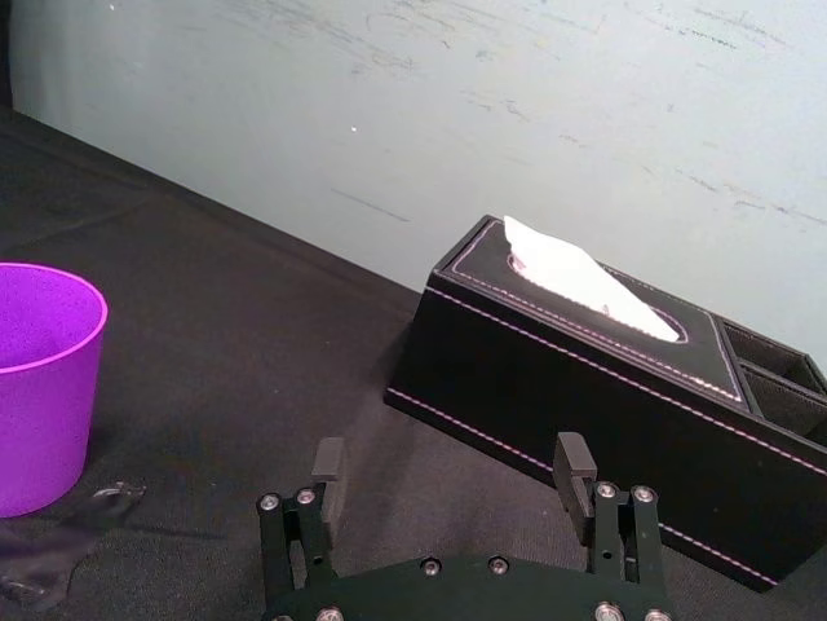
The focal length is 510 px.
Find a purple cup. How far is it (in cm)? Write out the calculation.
Position in the image: (53, 313)
Edges: (53, 269), (53, 500)
Apparent size = 500 - 269 = 231 px
Actual size ~ 9.1 cm
Distance from the camera = focal length * actual size / apparent size = 510 * 9.1 / 231 = 20.1 cm
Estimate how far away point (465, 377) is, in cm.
28.6
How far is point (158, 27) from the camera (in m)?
0.70
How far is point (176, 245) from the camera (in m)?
0.39
